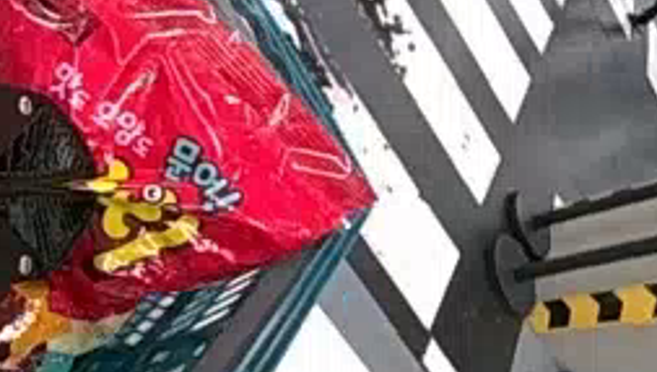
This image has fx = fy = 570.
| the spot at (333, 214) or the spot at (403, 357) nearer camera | The spot at (333, 214) |
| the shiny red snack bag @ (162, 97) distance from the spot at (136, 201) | 4.7 centimetres |
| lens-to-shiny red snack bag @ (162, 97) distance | 24.1 centimetres |
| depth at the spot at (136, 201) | 24.3 centimetres |
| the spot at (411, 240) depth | 202.2 centimetres |
